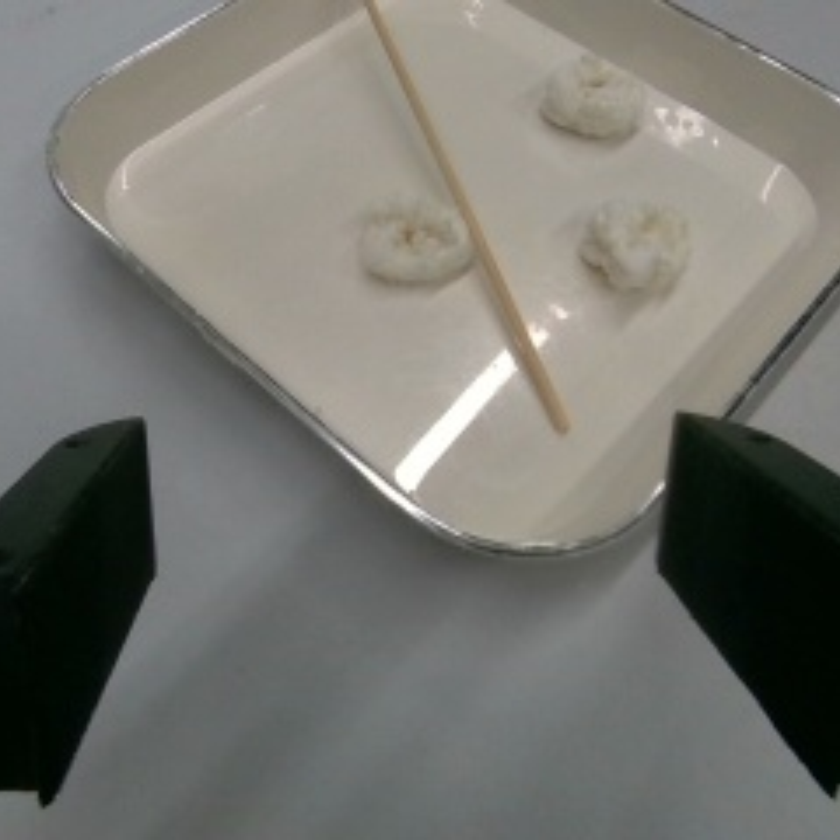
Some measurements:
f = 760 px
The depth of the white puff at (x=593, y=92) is 7.3 inches.
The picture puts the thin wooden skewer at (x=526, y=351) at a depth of 6.3 inches.
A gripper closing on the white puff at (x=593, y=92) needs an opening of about 1.0 inches.
